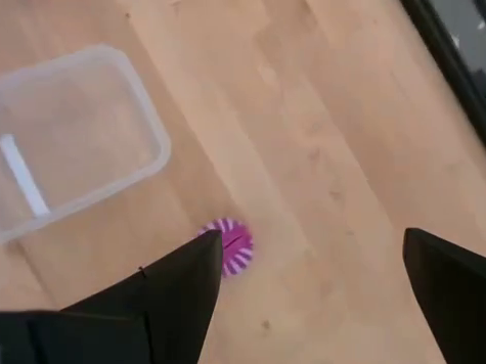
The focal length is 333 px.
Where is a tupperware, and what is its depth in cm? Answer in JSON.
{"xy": [49, 144], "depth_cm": 31.5}
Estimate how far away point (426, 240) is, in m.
0.092
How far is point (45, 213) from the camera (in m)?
0.308
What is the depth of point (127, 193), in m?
0.324
